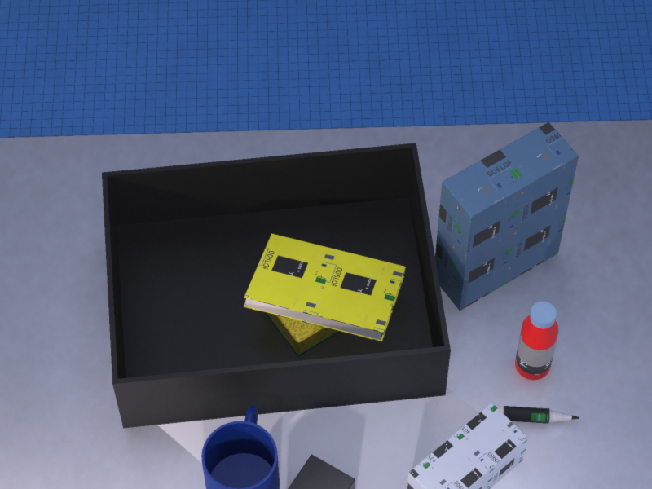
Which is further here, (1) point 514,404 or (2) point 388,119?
(2) point 388,119

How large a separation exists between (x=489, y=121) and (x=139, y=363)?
1.187 metres

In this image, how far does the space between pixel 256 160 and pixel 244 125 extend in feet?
3.220

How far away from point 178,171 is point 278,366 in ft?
1.012

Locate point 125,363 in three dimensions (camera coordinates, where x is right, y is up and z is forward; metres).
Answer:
(-0.252, -0.150, 2.172)

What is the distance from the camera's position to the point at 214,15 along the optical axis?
3.299m

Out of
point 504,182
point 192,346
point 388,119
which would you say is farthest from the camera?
point 388,119

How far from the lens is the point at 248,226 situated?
2277 millimetres

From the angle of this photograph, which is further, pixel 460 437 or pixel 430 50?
pixel 430 50

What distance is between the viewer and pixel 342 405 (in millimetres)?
2142

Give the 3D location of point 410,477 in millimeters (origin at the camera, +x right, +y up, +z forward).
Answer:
(99, -274, 2034)

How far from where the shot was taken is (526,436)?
2048mm

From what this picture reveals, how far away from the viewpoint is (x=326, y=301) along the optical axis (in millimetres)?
2132

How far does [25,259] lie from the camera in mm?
2256

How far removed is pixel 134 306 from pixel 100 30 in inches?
46.65

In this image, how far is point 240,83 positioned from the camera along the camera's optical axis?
10.545 ft

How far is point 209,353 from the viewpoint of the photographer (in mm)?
2180
